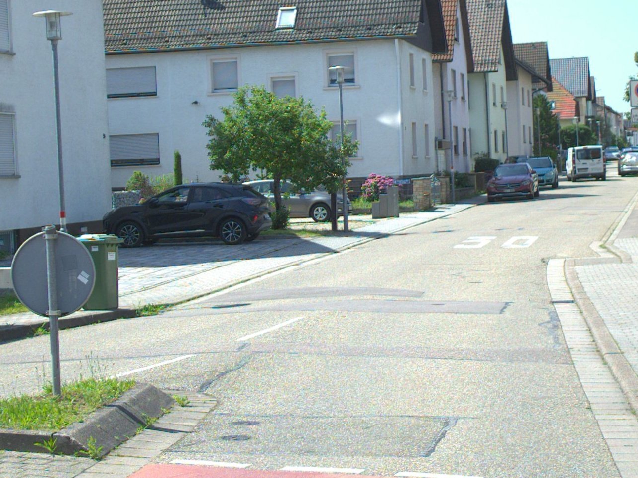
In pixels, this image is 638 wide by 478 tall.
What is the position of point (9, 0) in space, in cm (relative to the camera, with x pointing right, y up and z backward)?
(-702, 538, -3837)

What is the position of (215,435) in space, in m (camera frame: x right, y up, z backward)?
(-0.71, -1.35, -11.69)

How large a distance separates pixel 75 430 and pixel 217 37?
59130 mm

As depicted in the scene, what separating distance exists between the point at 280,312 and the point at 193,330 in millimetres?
2218

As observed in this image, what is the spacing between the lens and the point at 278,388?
46.0 feet

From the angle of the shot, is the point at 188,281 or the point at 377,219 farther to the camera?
the point at 377,219

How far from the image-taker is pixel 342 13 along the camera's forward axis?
69.1m

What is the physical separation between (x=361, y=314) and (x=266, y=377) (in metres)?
6.57

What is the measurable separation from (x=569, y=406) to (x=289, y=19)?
57133 millimetres

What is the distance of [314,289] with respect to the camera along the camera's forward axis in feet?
89.5

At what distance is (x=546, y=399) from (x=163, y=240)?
3054cm

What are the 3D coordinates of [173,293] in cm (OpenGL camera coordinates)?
(-241, -90, -2819)

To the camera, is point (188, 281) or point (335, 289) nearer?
point (335, 289)

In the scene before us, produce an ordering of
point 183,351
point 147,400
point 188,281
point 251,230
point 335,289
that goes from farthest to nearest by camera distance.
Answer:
point 251,230
point 188,281
point 335,289
point 183,351
point 147,400

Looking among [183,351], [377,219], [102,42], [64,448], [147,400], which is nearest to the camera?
[64,448]

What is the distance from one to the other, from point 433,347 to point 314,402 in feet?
13.8

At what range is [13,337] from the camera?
20795 mm

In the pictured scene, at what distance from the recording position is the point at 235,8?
70.4m

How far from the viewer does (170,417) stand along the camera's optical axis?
12239 millimetres

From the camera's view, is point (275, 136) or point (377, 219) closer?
point (275, 136)

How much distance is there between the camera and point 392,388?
1410 centimetres

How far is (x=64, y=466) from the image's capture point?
1019 centimetres

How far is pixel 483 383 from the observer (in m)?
14.5
